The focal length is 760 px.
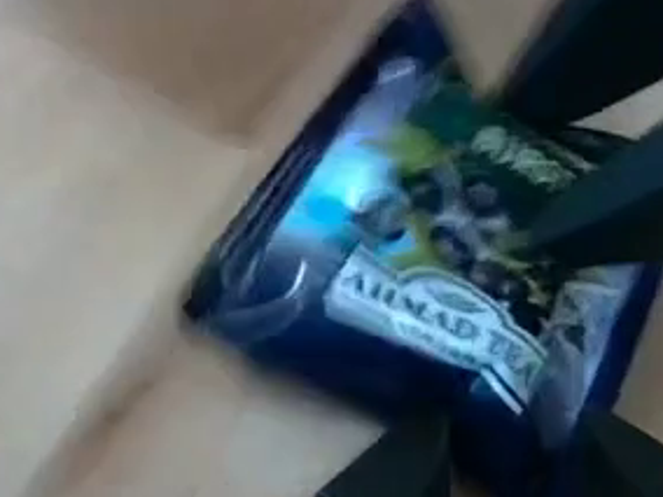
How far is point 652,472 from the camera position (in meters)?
0.077

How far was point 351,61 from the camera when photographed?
0.401 ft

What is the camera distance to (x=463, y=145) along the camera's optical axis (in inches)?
4.44

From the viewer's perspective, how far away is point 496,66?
0.429 feet

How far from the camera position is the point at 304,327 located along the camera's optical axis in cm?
9.7

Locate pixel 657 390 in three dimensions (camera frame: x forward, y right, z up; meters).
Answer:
(0.116, 0.053, -0.023)

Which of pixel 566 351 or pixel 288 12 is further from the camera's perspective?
pixel 288 12

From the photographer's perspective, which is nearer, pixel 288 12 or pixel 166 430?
pixel 166 430

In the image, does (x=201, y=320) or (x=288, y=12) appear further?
(x=288, y=12)

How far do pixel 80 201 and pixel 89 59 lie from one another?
21 millimetres

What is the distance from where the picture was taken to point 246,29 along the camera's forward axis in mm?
119

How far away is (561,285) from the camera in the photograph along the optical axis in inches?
4.16

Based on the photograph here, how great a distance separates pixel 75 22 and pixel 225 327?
47 millimetres

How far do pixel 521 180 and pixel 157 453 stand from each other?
0.207 ft

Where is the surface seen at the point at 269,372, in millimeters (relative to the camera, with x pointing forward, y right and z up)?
(99, -8, -16)

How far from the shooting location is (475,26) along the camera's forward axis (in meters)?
0.133

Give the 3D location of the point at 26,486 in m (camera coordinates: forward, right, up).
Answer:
(0.088, -0.033, -0.026)

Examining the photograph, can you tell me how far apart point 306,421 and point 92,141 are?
4.6 centimetres

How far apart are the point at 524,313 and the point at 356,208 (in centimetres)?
2.7

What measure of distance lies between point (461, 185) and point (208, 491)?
54 mm

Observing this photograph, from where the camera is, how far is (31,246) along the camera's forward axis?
9.8cm
